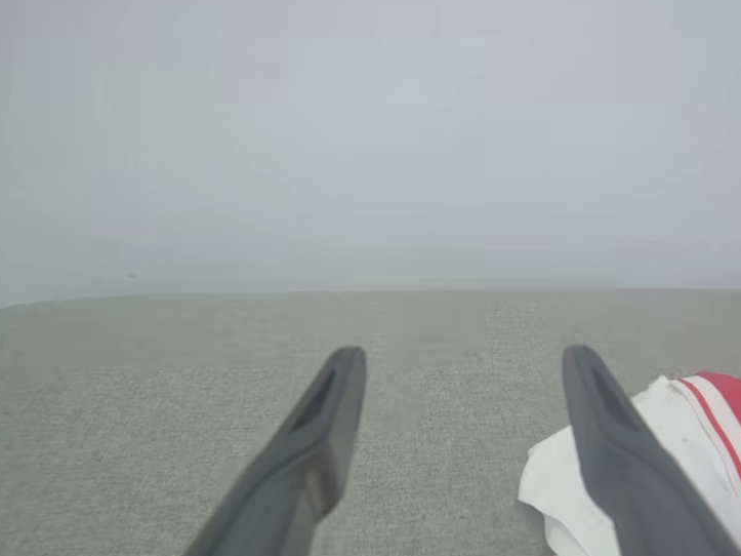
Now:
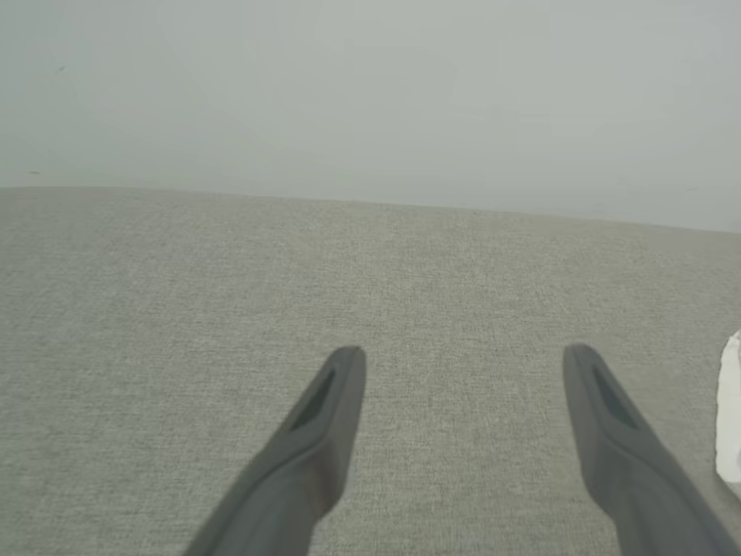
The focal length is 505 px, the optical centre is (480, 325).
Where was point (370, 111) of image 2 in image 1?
[373, 203]
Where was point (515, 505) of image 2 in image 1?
out of view
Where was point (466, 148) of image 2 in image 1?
[464, 228]
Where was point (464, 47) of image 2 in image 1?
[456, 141]
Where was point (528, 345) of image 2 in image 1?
[535, 425]
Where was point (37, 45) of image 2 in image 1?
[67, 168]
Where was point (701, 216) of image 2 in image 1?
[690, 270]
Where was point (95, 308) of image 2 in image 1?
[142, 421]
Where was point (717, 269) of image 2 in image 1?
[706, 330]
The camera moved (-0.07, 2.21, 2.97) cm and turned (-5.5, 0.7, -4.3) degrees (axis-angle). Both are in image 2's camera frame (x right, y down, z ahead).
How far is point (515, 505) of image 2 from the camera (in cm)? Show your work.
In image 1: out of view, so can't triangulate
Depth by eye ~ 20.2 cm
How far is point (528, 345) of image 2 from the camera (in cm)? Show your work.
In image 1: (535, 425)
Lens distortion: small
Without the rotation = (535, 425) rotated by (5.5, -0.7, 4.3) degrees = (522, 379)
Parallax in y = 379 - 345 = 34 px
Pixels from centre = 379 - 325 = 54 px
Depth = (focal length * move down - pixels from centre * move ahead) / parallax = (505 * 2.21 - 54 * 2.97) / 34 = (1116.05 - 160.38) / 34 = 955.67 / 34 = 28.1 cm
